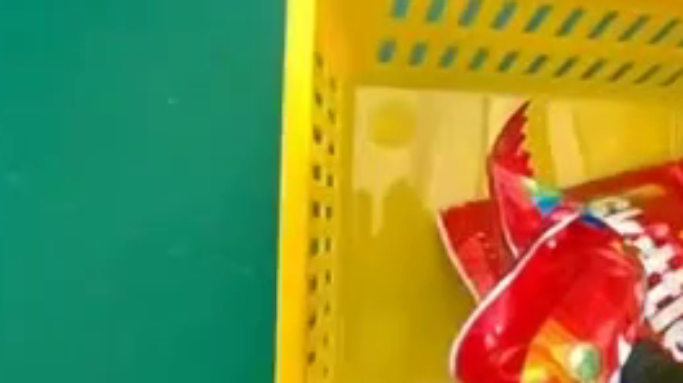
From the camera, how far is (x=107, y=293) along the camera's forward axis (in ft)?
0.670

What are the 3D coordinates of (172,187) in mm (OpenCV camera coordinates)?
(-38, -1, 206)

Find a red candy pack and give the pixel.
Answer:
[575,288]

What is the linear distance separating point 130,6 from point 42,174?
0.043m

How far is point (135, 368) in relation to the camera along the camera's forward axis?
0.668ft

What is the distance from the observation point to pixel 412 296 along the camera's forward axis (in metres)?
0.205

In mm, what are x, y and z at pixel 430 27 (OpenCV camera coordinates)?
(19, -34, 175)

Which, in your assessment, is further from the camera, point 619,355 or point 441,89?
point 441,89

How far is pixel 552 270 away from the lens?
9.4 centimetres

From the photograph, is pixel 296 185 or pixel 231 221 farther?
pixel 231 221

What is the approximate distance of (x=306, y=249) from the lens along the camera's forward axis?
15.0 cm

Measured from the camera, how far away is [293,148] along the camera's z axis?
0.150 meters

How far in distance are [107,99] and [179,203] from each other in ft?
0.093

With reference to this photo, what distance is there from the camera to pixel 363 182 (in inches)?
8.07

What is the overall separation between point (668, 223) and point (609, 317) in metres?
0.097

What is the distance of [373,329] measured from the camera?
0.670 feet

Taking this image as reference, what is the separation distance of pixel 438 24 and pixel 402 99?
3.5 centimetres

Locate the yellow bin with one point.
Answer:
[319,249]

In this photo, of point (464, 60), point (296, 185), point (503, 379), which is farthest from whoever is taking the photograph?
point (464, 60)
